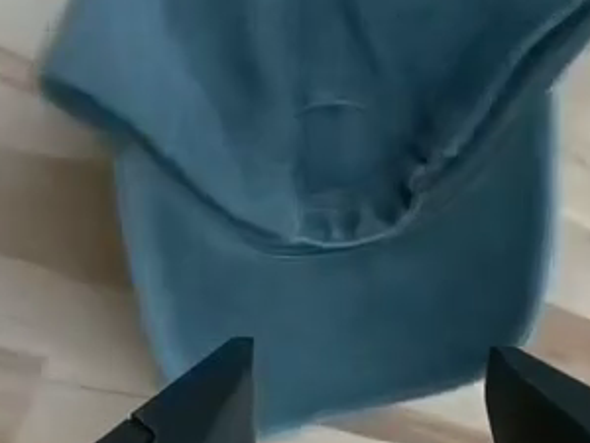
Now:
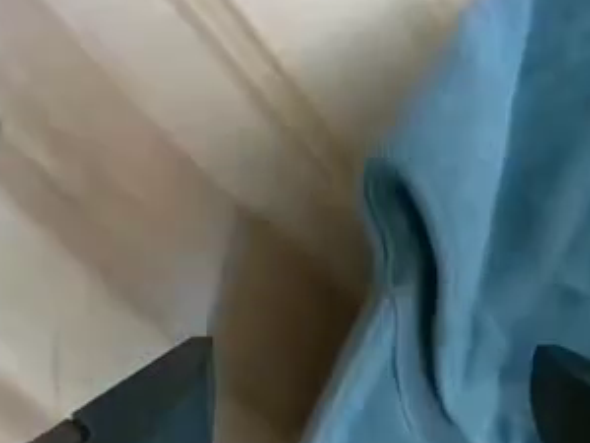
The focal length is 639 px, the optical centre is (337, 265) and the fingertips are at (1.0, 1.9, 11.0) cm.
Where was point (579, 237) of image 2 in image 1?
[306, 66]
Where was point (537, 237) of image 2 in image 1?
[262, 87]
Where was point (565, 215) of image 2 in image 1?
[270, 58]
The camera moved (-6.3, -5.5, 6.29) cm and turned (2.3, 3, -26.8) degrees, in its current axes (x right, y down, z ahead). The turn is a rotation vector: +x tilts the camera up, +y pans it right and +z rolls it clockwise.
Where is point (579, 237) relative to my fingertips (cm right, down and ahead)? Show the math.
Match in image 1: (306, 66)
Lens distortion: small
With the camera's turn undone = (306, 66) rotated by (-2.3, -3, 26.8) degrees = (360, 93)
Disparity in x = 360 - 579 = -219 px
Pixels from centre = 360 - 337 = 23 px
Depth = (focal length * move right - pixels from centre * move ahead) / disparity = (639 * (-6.3) - 23 * 6.29) / (-219) = (-4025.7 - 144.67) / (-219) = -4170.37 / (-219) = 19.0 cm
Right of the camera = (x - centre x) * depth / focal length = (579 - 337) * 19.0 / 639 = 7.2 cm
Down from the camera = (y - centre y) * depth / focal length = (237 - 265) * 19.0 / 639 = -0.8 cm
Offset = (right, down, depth) - fingertips = (7.2, -0.8, 19.0) - (1.0, 1.9, 11.0) = (6.2, -2.7, 8.0) cm
If I closed now, would that point be between the fingertips? no
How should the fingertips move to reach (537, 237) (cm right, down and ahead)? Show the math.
Match in image 1: (262, 87)
Lens distortion: small
With the camera's turn undone = (262, 87) rotated by (-2.3, -3, 26.8) degrees = (312, 91)
Disparity in x = 312 - 537 = -225 px
Pixels from centre = 312 - 337 = -25 px
Depth = (focal length * move right - pixels from centre * move ahead) / disparity = (639 * (-6.3) - (-25) * 6.29) / (-225) = (-4025.7 - (-157.25)) / (-225) = -3868.45 / (-225) = 17.2 cm
Right of the camera = (x - centre x) * depth / focal length = (537 - 337) * 17.2 / 639 = 5.4 cm
Down from the camera = (y - centre y) * depth / focal length = (237 - 265) * 17.2 / 639 = -0.8 cm
Offset = (right, down, depth) - fingertips = (5.4, -0.8, 17.2) - (1.0, 1.9, 11.0) = (4.4, -2.7, 6.2) cm
If I closed now, would that point be between the fingertips? no
